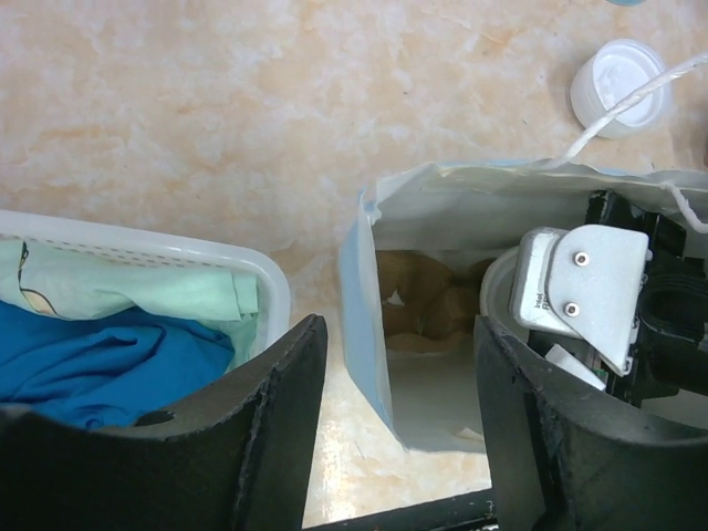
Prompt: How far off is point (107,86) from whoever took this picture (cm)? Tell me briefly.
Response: Measured from the camera, point (107,86) is 45.4 cm away.

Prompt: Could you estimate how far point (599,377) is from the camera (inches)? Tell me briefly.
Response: Point (599,377) sits 7.6 in from the camera.

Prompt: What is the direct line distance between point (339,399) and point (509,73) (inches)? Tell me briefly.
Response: The distance of point (339,399) from point (509,73) is about 14.9 in.

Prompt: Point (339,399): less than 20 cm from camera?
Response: No

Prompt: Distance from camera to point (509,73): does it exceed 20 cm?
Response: Yes

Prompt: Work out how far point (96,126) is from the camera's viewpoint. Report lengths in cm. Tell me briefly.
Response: The distance from the camera to point (96,126) is 45.0 cm.

